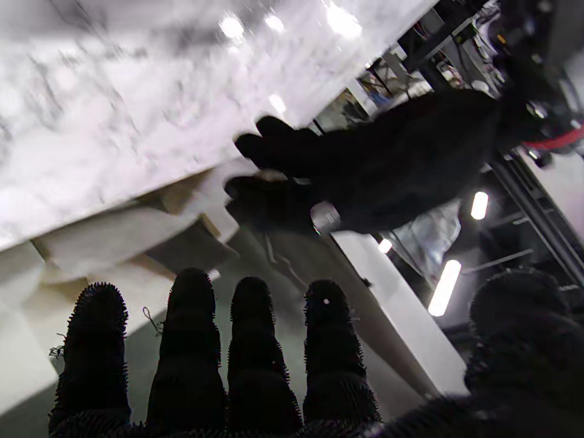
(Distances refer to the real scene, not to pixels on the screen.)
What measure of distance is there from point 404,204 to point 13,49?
242mm

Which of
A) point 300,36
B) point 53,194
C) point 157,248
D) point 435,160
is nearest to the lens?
point 435,160

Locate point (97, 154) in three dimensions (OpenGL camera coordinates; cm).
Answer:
(-20.0, 6.6, -32.1)

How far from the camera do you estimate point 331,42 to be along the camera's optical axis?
49.1 cm

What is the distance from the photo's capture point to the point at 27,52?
17.6 cm

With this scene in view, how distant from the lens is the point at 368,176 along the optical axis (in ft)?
0.696

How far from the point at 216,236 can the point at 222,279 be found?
139 millimetres

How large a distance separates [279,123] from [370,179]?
94 millimetres

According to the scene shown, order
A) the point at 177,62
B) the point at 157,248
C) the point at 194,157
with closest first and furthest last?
the point at 177,62, the point at 194,157, the point at 157,248

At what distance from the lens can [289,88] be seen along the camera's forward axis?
1.791ft

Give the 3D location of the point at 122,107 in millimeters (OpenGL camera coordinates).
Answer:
(-152, 100, -283)

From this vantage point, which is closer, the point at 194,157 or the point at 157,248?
the point at 194,157

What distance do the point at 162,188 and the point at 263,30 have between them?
0.706 metres

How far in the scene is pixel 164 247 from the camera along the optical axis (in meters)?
0.817

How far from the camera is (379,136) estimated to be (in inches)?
9.03

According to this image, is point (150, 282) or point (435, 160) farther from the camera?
point (150, 282)

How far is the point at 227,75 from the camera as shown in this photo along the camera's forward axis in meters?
0.365

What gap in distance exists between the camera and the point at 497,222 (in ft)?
16.733

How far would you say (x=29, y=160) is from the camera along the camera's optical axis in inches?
10.16

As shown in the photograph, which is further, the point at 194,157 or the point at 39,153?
the point at 194,157

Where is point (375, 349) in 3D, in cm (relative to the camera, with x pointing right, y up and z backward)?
(27.2, -43.4, -113.7)

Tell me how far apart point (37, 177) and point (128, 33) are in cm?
17.0

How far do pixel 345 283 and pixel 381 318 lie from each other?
18.7 centimetres
